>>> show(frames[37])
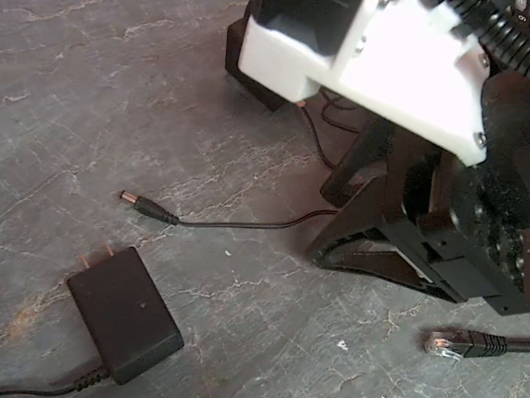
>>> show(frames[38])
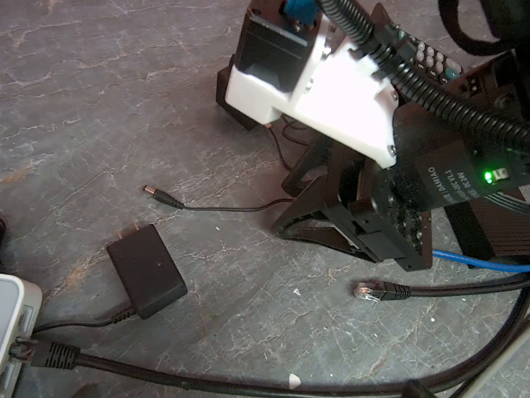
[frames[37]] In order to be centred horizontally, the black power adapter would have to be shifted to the right.
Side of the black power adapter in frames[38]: left.
